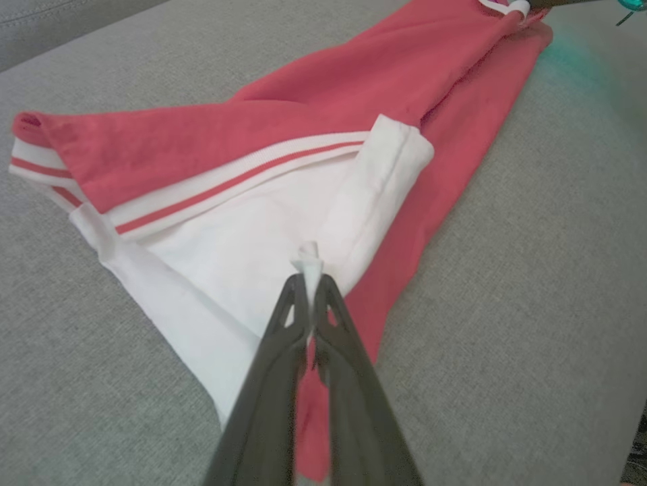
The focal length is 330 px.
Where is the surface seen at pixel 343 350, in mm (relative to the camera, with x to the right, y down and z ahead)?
(5, 25, 75)

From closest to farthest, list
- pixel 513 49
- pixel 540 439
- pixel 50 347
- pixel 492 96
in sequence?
1. pixel 50 347
2. pixel 540 439
3. pixel 492 96
4. pixel 513 49

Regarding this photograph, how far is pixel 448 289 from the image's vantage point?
0.186 m

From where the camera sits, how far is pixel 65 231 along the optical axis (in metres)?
0.162

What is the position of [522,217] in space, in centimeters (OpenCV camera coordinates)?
(13.2, -1.7, 22.2)

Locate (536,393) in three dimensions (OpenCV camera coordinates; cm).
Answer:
(11.4, 8.1, 17.4)

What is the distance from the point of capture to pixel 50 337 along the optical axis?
0.451ft

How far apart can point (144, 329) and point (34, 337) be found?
0.048 meters

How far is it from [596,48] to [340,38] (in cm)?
30.6

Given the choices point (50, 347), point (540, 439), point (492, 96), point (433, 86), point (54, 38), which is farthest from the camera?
point (54, 38)

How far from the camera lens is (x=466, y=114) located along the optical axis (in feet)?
0.790

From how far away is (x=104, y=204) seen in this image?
0.146 metres

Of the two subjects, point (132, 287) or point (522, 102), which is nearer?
point (132, 287)

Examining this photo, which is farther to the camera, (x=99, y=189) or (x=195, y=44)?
(x=195, y=44)

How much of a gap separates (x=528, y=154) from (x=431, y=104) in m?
0.087

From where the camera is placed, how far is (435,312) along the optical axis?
0.178m

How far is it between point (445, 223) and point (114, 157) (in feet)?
0.601

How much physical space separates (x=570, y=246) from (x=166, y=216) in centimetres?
25.0

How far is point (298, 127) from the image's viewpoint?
194 millimetres

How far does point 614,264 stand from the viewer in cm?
22.9

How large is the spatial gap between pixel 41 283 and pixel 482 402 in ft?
0.736

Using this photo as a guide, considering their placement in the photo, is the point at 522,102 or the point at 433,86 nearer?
the point at 433,86

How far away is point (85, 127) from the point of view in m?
0.143
